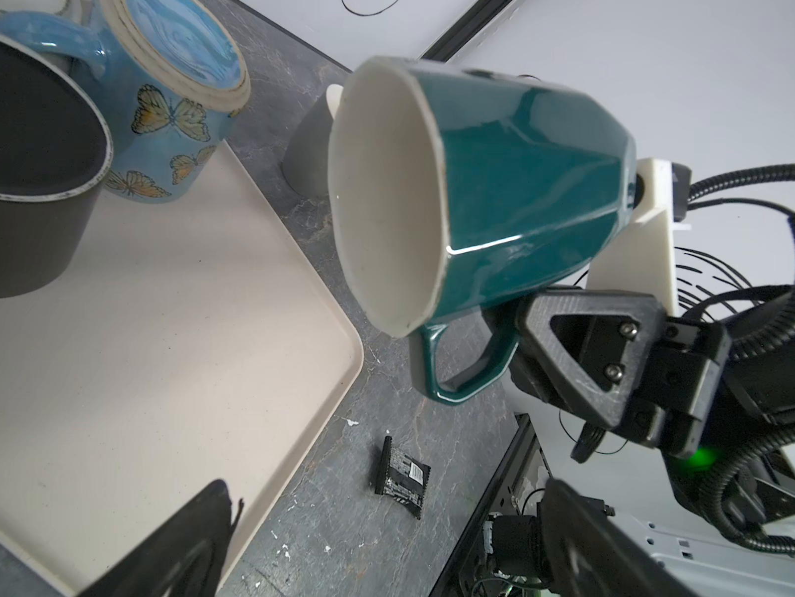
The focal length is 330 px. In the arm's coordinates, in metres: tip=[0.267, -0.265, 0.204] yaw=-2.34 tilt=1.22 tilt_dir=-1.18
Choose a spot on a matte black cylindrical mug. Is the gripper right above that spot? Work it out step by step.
Matte black cylindrical mug: pixel (12, 135)
Where the gripper would land: (149, 518)
Gap right in the image ≈ -0.122 m
Gap up in the image ≈ 0.123 m
Image right, in the arm's axes = (cos(yaw), sin(yaw)) = (cos(-2.34), sin(-2.34)) = (-0.696, -0.718)
Image up, in the arm's axes = (-sin(yaw), cos(yaw)) = (0.718, -0.696)
Move = gap right × image right + gap up × image up = -0.122 × (-0.696, -0.718) + 0.123 × (0.718, -0.696) = (0.173, 0.002) m
Goal = tip + move = (0.267, -0.265) + (0.173, 0.002) = (0.440, -0.263) m
Distance to move = √(0.173² + 0.002²) = 0.173 m
Lined up (within 0.02 m)? 0.173 ≥ 0.02, so no
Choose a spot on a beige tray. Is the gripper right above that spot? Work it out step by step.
Beige tray: pixel (165, 374)
Where the gripper would land: (149, 518)
Gap right in the image ≈ -0.017 m (as if seen from straight overhead; perspective puts the point's pixel right of the landing spot)
Gap up in the image ≈ 0.081 m
Image right, in the arm's axes = (cos(yaw), sin(yaw)) = (cos(-2.34), sin(-2.34)) = (-0.696, -0.718)
Image up, in the arm's axes = (-sin(yaw), cos(yaw)) = (0.718, -0.696)
Move = gap right × image right + gap up × image up = -0.017 × (-0.696, -0.718) + 0.081 × (0.718, -0.696) = (0.070, -0.044) m
Goal = tip + move = (0.267, -0.265) + (0.070, -0.044) = (0.337, -0.309) m
Distance to move = √(0.070² + (-0.044)²) = 0.083 m
Lined up (within 0.02 m)? 0.083 ≥ 0.02, so no
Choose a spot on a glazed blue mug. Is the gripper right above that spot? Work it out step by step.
Glazed blue mug: pixel (158, 69)
Where the gripper would land: (149, 518)
Gap right in the image ≈ -0.096 m (as if seen from straight overhead; perspective puts the point's pixel right of the landing spot)
Gap up in the image ≈ 0.192 m
Image right, in the arm's axes = (cos(yaw), sin(yaw)) = (cos(-2.34), sin(-2.34)) = (-0.696, -0.718)
Image up, in the arm's axes = (-sin(yaw), cos(yaw)) = (0.718, -0.696)
Move = gap right × image right + gap up × image up = -0.096 × (-0.696, -0.718) + 0.192 × (0.718, -0.696) = (0.205, -0.065) m
Goal = tip + move = (0.267, -0.265) + (0.205, -0.065) = (0.472, -0.330) m
Distance to move = √(0.205² + (-0.065)²) = 0.215 m
Lined up (within 0.02 m)? 0.215 ≥ 0.02, so no
